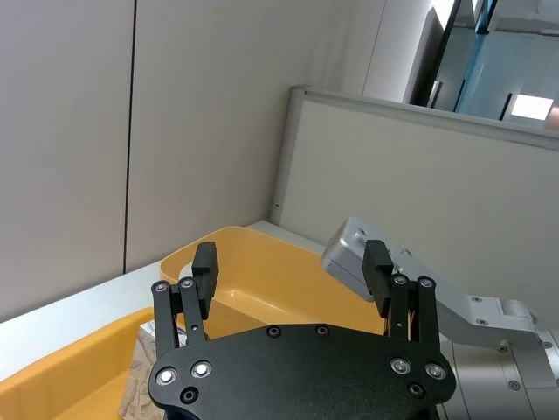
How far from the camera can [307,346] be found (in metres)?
0.12

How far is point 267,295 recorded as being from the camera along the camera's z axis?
1.761ft

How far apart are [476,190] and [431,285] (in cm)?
58.8

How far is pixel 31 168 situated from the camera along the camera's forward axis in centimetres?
40.7

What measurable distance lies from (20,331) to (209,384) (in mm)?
461

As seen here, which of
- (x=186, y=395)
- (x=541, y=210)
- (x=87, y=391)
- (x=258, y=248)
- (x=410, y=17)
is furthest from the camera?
(x=410, y=17)

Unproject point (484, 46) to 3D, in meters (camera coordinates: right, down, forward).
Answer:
(1.307, -1.039, 2.161)

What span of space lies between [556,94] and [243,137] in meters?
2.21

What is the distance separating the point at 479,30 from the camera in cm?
209.9

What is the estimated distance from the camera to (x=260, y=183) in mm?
859

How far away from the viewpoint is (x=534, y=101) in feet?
6.88

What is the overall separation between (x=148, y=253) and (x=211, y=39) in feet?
1.26

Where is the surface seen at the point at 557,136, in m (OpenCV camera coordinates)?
(0.460, -0.123, 0.561)

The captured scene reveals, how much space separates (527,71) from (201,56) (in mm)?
2312

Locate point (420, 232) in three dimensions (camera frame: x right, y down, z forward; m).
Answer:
(0.299, 0.046, 0.723)

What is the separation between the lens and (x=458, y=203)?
67.1 centimetres

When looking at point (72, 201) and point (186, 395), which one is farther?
point (72, 201)

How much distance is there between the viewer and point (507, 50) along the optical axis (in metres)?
2.09

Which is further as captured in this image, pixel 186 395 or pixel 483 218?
pixel 483 218

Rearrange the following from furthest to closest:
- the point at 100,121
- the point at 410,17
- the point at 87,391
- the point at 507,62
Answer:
the point at 507,62 > the point at 410,17 > the point at 100,121 > the point at 87,391

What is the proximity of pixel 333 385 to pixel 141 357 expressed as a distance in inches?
11.24

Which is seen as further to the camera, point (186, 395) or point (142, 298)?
point (142, 298)

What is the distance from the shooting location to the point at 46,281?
488mm
